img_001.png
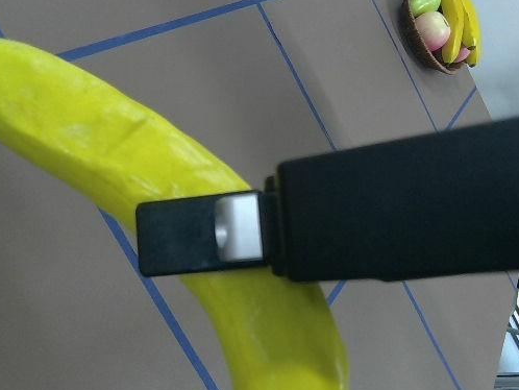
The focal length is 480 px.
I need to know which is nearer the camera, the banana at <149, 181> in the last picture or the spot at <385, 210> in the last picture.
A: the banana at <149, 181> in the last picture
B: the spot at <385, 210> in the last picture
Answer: B
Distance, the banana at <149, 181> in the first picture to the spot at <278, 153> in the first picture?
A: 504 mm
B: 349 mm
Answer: A
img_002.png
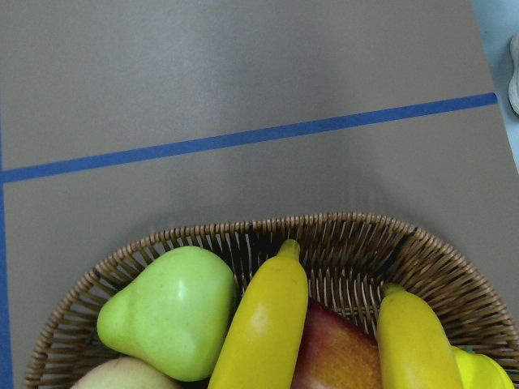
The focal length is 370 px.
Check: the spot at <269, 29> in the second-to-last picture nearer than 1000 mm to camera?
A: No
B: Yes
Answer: B
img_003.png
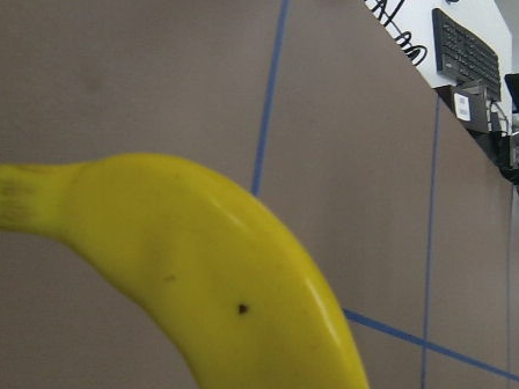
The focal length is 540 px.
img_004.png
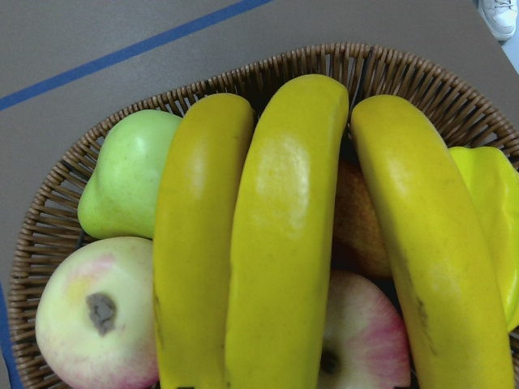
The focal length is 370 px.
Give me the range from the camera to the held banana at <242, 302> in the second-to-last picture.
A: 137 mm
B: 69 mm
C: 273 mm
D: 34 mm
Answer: A
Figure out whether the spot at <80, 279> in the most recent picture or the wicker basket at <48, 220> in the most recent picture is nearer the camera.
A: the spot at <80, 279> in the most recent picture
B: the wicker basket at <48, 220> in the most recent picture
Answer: A
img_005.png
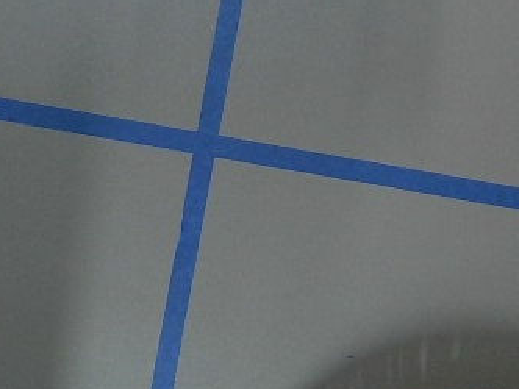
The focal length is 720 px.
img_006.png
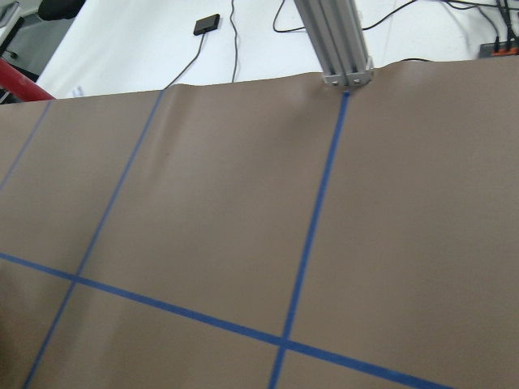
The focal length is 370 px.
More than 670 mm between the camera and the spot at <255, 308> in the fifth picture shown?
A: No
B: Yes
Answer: A
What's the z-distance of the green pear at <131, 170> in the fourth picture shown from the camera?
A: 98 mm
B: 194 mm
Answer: B
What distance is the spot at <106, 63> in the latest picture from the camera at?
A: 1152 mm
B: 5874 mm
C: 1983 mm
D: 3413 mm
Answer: A
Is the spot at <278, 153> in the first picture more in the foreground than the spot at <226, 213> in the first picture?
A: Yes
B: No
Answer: B
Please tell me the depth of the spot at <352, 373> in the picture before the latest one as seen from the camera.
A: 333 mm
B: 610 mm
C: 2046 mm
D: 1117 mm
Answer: A
